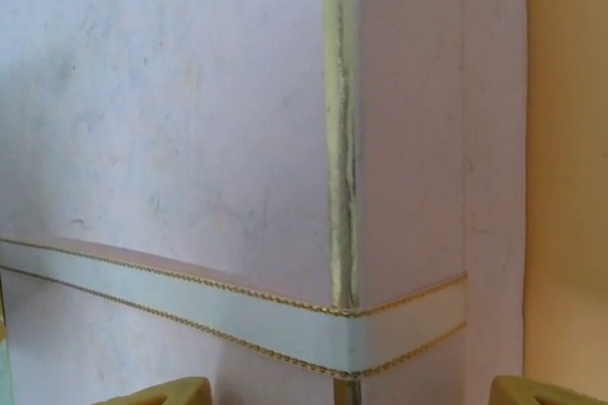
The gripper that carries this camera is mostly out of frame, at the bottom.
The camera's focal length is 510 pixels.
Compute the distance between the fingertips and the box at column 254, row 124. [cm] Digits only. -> 5.3
